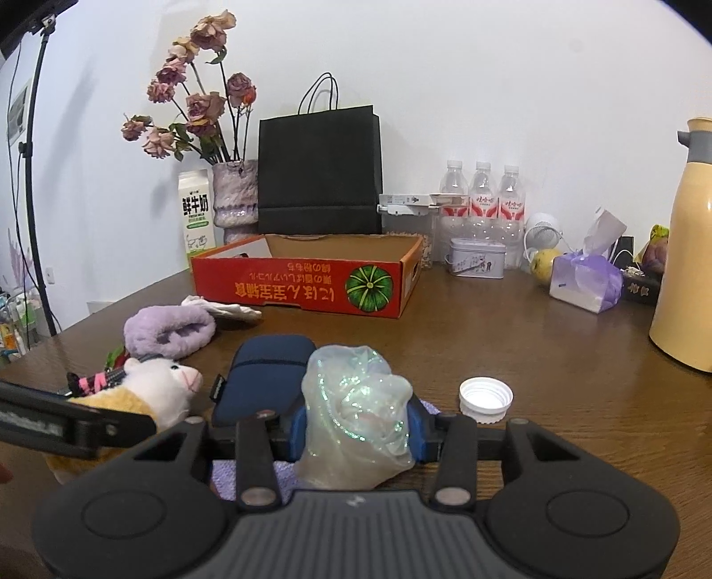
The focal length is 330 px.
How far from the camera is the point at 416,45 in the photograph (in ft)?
1.77

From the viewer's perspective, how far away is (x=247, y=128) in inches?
27.05

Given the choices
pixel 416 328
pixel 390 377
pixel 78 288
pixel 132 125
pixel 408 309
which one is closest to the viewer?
pixel 390 377

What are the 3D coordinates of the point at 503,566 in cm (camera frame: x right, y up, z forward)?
(2.2, -3.7, 3.7)

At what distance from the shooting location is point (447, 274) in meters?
0.59

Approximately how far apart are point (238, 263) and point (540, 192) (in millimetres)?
628

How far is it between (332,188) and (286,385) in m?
0.49

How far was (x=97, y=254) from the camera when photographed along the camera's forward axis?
0.95 m

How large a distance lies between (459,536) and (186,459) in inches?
2.42

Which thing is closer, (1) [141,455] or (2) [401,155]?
(1) [141,455]

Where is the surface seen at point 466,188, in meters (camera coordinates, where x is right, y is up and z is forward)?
(0.227, 0.278, 0.625)

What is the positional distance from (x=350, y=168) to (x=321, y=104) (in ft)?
0.75

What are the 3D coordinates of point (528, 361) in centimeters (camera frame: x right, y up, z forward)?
(16.9, -3.9, 29.6)

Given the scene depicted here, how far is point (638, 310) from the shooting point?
419 mm

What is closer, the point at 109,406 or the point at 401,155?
the point at 109,406

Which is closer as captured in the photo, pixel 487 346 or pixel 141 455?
pixel 141 455

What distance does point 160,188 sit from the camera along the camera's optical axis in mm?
805

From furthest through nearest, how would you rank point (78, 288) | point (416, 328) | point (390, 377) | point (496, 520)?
point (78, 288), point (416, 328), point (390, 377), point (496, 520)

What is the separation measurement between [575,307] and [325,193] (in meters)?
0.49

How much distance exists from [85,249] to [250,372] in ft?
4.21

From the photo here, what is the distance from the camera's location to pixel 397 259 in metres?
0.60

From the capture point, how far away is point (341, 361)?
133 millimetres

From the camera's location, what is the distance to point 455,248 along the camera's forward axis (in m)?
0.58
